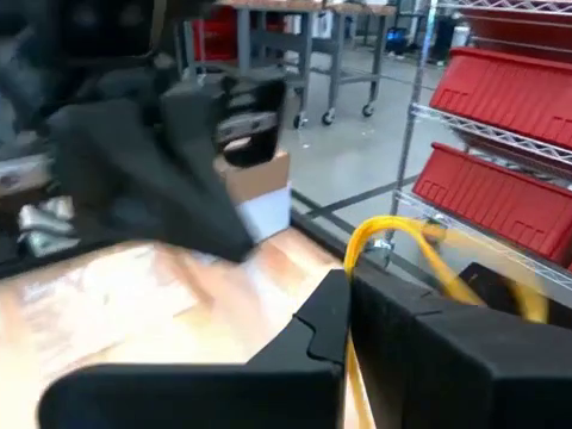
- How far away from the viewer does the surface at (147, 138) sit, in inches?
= 6.1
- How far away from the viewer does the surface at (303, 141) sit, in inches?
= 127.1
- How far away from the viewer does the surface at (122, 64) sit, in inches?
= 7.0
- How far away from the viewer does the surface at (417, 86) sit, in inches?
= 50.7
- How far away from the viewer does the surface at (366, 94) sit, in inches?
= 173.3
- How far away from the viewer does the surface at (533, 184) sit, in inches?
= 45.7
